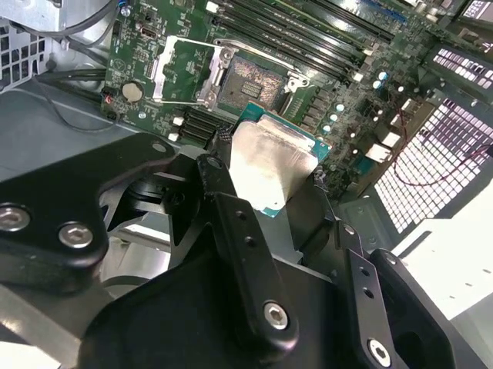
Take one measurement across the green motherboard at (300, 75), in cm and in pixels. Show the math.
Actual span ~ 28.0 cm
Edges: (128, 15), (398, 110)
Span in pixels = sqrt((398 - 128)**2 + (110 - 15)**2) = 286 px
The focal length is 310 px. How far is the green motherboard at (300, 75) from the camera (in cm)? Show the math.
Depth = focal length * actual span / span in pixels = 310 * 28.0 / 286 = 30.3 cm
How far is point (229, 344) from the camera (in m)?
0.060
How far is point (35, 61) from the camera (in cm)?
29.3
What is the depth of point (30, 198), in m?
0.064
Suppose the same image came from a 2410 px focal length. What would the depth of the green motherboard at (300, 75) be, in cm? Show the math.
Depth = focal length * actual span / span in pixels = 2410 * 28.0 / 286 = 235.9 cm
